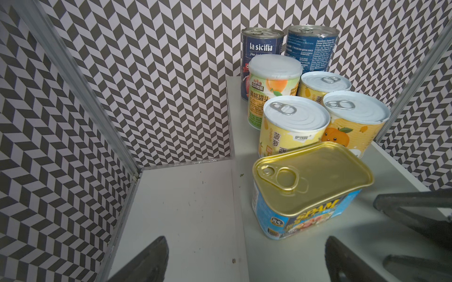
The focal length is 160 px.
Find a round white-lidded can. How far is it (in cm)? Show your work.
Location: (295, 119)
Endpoints: (261, 128), (329, 115)
Size in the image = sqrt((329 - 261)^2 + (128 - 115)^2) = 69 px
Actual size ≈ 7.9 cm
Distance = focal length * actual size / size in the image = 160 * 7.9 / 69 = 18.3 cm
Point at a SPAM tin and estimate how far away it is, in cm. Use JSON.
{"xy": [300, 196], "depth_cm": 12.3}
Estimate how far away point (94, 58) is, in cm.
43.3
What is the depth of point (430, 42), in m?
0.570
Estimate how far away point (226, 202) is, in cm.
56.0
